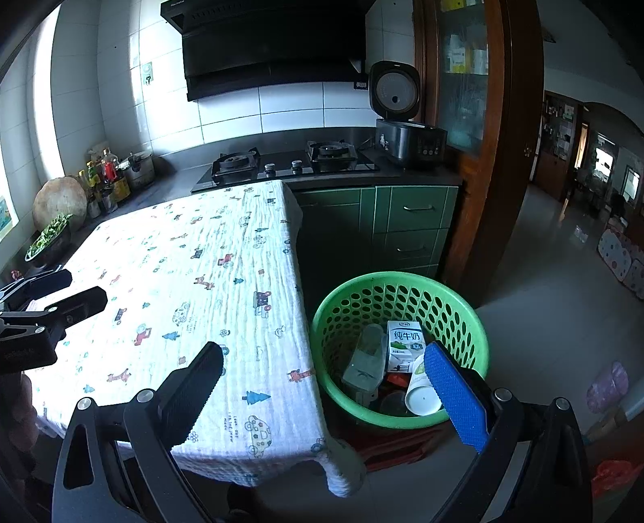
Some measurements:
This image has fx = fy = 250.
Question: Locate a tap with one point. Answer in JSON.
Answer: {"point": null}

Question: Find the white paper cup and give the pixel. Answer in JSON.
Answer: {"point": [419, 393]}

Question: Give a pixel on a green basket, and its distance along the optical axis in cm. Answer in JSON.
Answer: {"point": [464, 317], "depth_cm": 35}

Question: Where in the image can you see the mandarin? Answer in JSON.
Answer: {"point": null}

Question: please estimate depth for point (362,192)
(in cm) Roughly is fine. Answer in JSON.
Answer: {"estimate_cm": 89}

